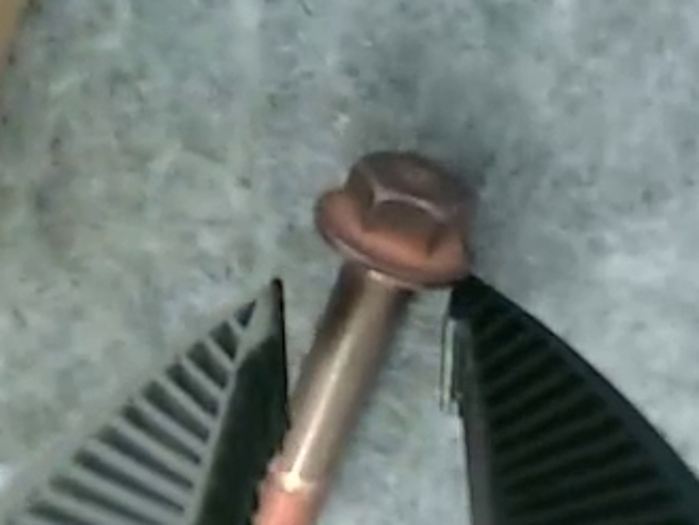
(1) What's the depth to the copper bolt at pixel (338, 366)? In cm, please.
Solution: Estimated at 12.1 centimetres.
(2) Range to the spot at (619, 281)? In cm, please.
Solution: About 12.1 centimetres from the camera.
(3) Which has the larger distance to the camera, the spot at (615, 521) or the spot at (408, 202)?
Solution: The spot at (408, 202) lies farther out.
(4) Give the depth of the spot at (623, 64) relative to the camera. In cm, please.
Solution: 11.3 centimetres or so.
